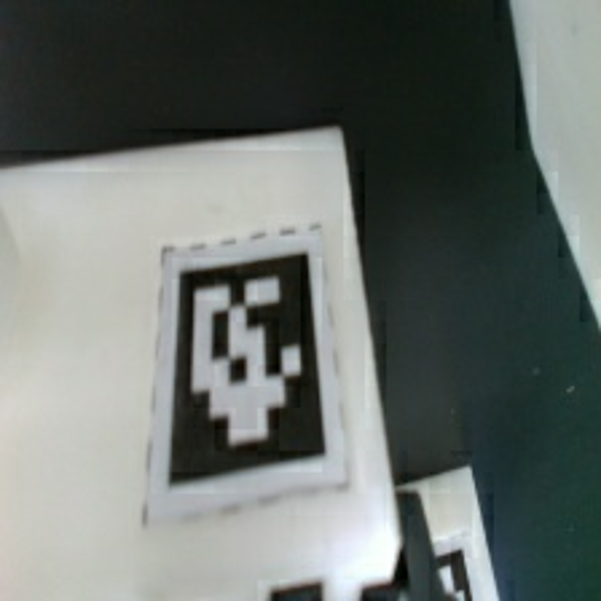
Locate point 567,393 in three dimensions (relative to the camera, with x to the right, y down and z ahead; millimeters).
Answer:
(84, 18, 136)

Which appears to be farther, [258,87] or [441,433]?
[441,433]

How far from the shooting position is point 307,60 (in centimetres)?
7.0

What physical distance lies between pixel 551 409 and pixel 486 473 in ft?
0.091

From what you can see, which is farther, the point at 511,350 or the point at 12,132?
the point at 511,350

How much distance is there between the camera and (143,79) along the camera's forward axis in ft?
0.222

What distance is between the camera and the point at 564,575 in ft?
0.779

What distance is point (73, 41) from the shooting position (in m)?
0.063

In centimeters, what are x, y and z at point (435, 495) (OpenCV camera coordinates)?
(4.6, 4.0, 15.0)

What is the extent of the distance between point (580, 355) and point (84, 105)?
0.134 m

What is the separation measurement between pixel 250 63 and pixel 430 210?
0.140ft

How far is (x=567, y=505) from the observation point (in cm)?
18.6

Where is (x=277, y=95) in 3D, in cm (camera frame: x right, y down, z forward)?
(-0.5, -1.9, 7.2)

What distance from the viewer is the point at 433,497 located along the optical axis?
0.150 m

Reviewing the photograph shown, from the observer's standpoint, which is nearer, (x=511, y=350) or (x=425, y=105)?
(x=425, y=105)

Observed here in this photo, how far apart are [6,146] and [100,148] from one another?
15 mm

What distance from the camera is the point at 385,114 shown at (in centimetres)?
7.7

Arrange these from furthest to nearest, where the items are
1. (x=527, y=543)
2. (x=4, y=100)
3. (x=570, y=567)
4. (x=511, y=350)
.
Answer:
(x=570, y=567), (x=527, y=543), (x=511, y=350), (x=4, y=100)

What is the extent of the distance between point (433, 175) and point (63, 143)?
6.8 centimetres

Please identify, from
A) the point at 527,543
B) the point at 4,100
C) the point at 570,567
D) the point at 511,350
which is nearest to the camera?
the point at 4,100

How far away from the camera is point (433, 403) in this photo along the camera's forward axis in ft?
0.423

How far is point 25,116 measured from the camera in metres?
0.068
